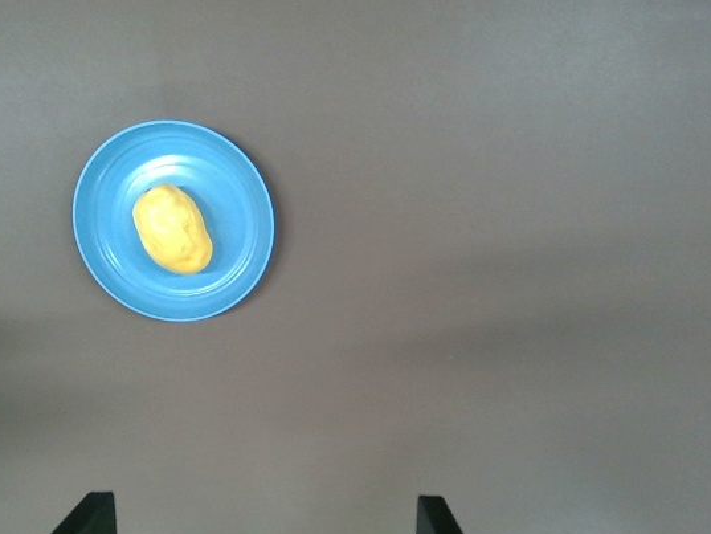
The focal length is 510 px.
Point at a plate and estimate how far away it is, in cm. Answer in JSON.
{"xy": [186, 155], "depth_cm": 50.3}
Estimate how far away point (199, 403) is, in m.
0.598
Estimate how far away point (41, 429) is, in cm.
60.3
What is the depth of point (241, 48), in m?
0.486
